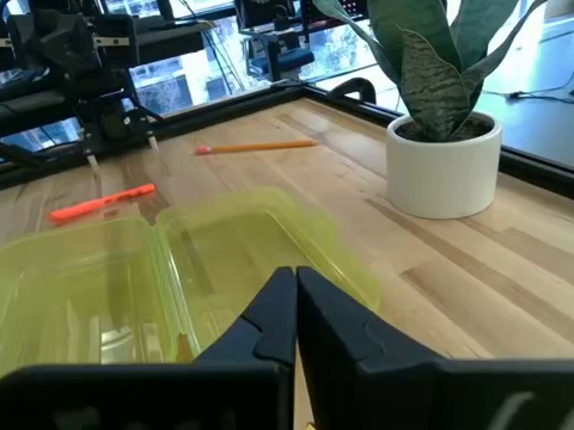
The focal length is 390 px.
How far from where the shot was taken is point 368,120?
2.070ft

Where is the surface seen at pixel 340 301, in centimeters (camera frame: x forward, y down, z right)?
(8.2, 1.8, 1.1)

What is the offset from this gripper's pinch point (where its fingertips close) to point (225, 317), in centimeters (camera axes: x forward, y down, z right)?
(18.8, 6.1, -5.1)

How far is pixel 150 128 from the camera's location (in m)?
0.701

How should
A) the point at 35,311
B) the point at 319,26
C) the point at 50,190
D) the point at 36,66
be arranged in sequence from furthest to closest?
1. the point at 319,26
2. the point at 50,190
3. the point at 36,66
4. the point at 35,311

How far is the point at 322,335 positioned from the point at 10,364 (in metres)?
0.314

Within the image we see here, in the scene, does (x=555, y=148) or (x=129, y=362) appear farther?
(x=555, y=148)

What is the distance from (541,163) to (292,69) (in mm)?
3168

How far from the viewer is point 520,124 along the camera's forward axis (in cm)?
255.6

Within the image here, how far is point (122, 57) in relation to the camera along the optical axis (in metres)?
0.495

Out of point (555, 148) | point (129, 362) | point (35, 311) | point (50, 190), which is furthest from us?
point (555, 148)

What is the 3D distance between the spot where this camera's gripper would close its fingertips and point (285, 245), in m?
0.258

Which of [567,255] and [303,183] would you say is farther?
[303,183]

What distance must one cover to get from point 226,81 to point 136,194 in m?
3.163

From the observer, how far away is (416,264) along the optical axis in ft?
1.052

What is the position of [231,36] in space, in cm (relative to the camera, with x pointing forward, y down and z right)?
(331.5, -154.5, -48.5)

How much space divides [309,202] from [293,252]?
9.1cm

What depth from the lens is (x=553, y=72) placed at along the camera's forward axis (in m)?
3.188

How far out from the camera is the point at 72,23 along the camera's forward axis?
0.446 m

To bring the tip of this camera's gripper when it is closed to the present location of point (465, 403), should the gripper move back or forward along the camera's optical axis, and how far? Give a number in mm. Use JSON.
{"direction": "back", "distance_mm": 73}

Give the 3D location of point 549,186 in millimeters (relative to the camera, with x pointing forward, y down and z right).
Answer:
(380, -26, 247)

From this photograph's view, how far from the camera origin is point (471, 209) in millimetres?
363

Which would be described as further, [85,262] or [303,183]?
[303,183]

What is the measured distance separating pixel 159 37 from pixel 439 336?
1055mm

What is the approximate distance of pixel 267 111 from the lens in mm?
773

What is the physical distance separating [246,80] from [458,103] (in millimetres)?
3391

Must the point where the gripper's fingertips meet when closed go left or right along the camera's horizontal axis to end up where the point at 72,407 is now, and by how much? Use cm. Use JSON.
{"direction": "left", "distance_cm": 2.3}
